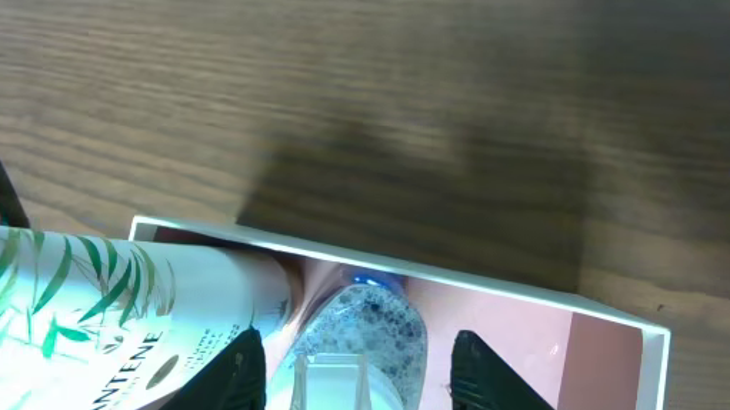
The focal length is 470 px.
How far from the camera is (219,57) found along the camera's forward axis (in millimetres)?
276

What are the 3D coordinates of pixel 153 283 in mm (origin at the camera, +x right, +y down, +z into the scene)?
(-50, 19, 109)

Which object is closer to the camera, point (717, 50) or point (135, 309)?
point (135, 309)

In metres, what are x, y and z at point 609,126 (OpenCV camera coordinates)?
(0.128, -0.041, 0.243)

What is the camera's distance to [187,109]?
276 mm

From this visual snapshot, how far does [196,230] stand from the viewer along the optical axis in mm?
175

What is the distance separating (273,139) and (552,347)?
187mm

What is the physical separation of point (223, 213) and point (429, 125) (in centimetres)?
12.7

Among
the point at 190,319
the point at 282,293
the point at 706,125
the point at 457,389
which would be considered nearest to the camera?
the point at 457,389

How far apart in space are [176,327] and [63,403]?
2.9 cm

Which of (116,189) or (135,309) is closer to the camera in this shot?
(135,309)

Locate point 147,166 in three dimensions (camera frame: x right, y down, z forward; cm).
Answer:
(-13.1, -2.3, 27.6)

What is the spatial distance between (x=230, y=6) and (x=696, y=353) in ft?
1.035

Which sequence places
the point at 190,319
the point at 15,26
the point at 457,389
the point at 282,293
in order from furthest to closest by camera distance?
the point at 15,26 → the point at 282,293 → the point at 190,319 → the point at 457,389

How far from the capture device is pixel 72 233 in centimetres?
27.9

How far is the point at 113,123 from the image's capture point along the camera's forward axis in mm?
282

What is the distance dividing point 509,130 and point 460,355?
7.27 inches

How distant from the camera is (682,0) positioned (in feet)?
0.800

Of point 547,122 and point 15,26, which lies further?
point 15,26

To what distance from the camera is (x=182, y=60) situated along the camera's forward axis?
0.916ft

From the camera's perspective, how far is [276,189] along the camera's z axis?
0.866 feet

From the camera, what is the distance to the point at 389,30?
10.37 inches

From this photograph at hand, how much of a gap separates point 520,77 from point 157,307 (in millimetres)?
216
